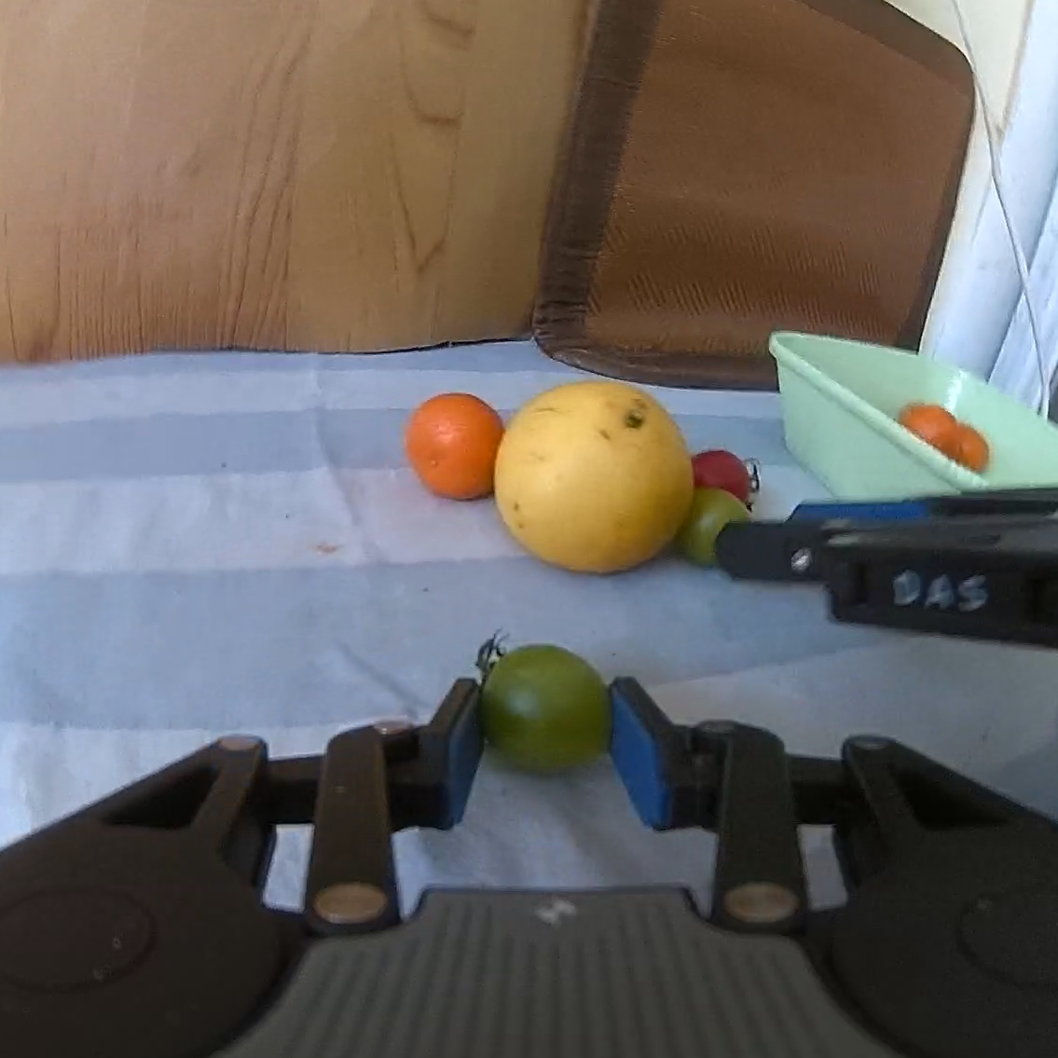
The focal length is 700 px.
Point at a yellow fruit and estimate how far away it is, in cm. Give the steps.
Location: (592, 462)
Endpoints: (495, 477), (692, 477)
Apparent size = 692 - 495 = 197 px
Actual size: about 6.2 cm
Depth = focal length * actual size / apparent size = 700 * 6.2 / 197 = 22.0 cm
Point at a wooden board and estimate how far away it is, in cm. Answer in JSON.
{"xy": [79, 122], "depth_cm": 25.9}
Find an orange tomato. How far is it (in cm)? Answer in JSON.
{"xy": [934, 425], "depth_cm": 33.4}
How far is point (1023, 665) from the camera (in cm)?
22.5
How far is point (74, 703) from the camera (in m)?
0.14
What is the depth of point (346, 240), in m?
0.35
